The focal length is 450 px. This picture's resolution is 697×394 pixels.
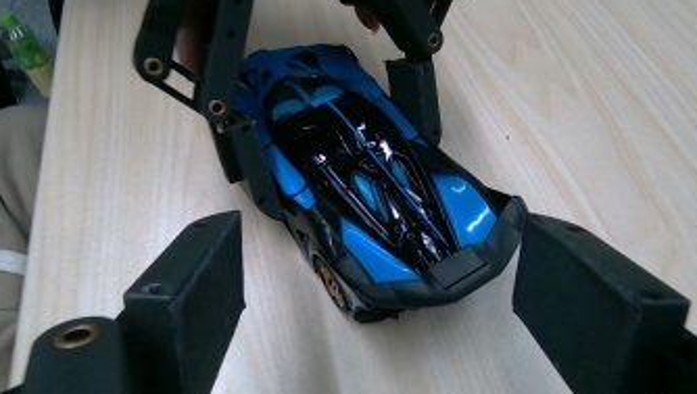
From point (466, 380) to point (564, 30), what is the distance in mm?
215

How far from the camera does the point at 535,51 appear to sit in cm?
25.6

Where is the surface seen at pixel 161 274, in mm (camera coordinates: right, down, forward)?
(-30, 12, 71)

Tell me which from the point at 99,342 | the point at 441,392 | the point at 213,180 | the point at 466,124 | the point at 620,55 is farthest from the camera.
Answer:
the point at 620,55

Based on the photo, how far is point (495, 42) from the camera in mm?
258

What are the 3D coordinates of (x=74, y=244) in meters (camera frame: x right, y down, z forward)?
(-0.106, 0.019, 0.171)

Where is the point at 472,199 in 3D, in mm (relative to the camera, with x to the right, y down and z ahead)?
(43, 1, 157)

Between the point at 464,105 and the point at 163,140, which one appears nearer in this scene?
the point at 163,140

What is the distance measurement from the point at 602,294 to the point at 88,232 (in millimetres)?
175

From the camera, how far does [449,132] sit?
21.7cm

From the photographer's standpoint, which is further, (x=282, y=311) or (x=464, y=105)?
(x=464, y=105)

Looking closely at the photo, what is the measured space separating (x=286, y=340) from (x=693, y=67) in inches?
10.41

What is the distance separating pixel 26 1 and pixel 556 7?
1339mm

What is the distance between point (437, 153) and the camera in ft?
0.566

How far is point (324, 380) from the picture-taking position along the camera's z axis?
0.150 m

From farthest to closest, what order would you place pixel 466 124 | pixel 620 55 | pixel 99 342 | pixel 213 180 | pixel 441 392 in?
pixel 620 55, pixel 466 124, pixel 213 180, pixel 441 392, pixel 99 342

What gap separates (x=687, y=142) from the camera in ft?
0.732

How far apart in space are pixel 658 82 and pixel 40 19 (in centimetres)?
132.1

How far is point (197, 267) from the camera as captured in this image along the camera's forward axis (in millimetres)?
75

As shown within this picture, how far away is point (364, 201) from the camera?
6.14 inches

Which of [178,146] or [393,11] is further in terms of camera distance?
[178,146]

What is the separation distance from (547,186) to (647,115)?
7.8 cm

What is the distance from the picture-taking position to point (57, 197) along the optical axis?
183 mm
